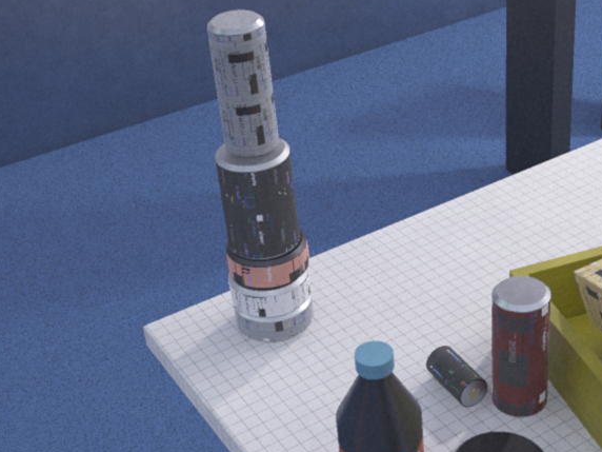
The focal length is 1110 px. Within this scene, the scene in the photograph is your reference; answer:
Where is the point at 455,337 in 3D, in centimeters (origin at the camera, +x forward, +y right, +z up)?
(116.5, 16.2, -11.7)

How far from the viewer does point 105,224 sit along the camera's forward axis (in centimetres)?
271.7

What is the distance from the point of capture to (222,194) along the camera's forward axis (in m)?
1.11

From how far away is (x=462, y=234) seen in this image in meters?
1.33

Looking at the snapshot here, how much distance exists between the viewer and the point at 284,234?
3.684ft

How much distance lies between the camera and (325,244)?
100.39 inches

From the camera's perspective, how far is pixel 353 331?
119.1 centimetres

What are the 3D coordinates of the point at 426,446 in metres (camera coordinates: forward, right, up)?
(1.035, 0.117, -0.206)

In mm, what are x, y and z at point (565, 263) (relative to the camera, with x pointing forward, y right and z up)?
(1128, 270, -39)

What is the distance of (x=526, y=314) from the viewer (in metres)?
0.98

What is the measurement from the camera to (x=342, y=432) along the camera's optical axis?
856mm

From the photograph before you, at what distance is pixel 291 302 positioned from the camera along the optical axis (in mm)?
1160

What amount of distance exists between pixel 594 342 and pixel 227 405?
0.38m
